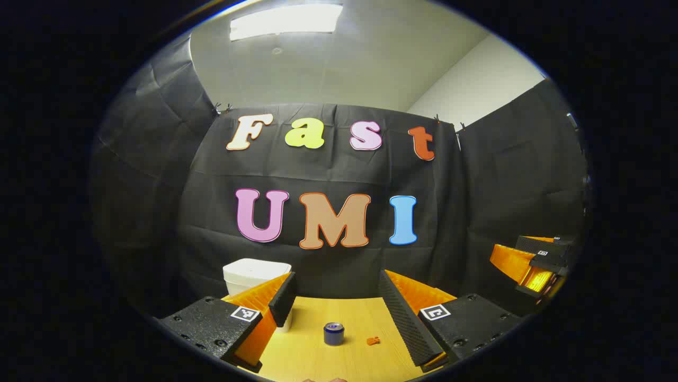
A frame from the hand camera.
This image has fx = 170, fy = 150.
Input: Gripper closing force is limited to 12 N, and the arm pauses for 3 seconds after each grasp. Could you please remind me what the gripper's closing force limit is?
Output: The gripper's closing force is limited to 12 N.
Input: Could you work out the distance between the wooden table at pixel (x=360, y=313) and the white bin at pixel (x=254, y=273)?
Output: 50.9 centimetres
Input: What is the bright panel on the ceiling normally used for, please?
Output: Lighting the room
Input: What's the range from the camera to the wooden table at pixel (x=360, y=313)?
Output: 55.3 centimetres
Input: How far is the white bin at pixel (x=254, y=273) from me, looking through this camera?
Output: 38.2 centimetres
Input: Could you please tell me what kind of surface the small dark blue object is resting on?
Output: A light wooden tabletop
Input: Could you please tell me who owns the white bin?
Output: The photo can't show who owns it.
